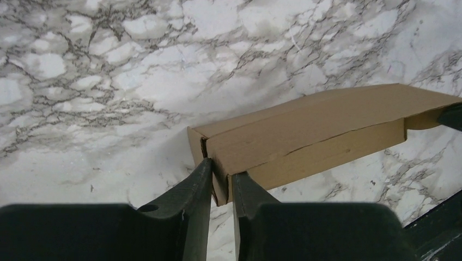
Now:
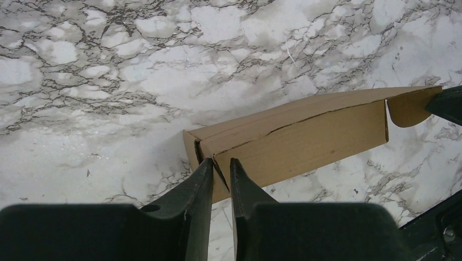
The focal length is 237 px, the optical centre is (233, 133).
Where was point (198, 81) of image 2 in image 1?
[197, 82]
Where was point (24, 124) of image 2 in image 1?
[21, 145]
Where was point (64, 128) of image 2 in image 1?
[62, 145]
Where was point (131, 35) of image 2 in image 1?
[120, 39]
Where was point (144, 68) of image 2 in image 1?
[137, 74]
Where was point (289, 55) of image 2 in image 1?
[293, 44]
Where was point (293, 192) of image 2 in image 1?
[306, 189]
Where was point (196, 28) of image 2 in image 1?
[190, 24]
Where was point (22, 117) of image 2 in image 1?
[17, 138]
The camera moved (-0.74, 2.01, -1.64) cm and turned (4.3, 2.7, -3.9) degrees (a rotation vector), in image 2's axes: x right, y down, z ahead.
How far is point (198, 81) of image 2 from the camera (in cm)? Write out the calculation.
Same point in image 1: (197, 82)
Lens distortion: small
Corrected for the turn = (197, 82) rotated by (-4.3, -2.7, 3.9) degrees = (189, 97)
Shift in y = 97 - 81 = 16 px
Pixels from centre = 97 - 133 = -36 px
Depth = (focal length · move down - pixels from centre · move ahead) / shift = (237 · 2.01 - (-36) · (-1.64)) / 16 = (476.37 - 59.04) / 16 = 417.33 / 16 = 26.1 cm
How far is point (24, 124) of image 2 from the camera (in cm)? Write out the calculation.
Same point in image 1: (21, 145)
Lens distortion: small
Corrected for the turn = (21, 145) rotated by (-4.3, -2.7, 3.9) degrees = (-2, 148)
Shift in x = -2 - 24 = -26 px
Pixels from centre = -2 - 233 = -235 px
Depth = (focal length · move right - pixels from centre · move ahead) / shift = (237 · (-0.74) - (-235) · (-1.64)) / (-26) = (-175.38 - 385.4) / (-26) = -560.78 / (-26) = 21.6 cm
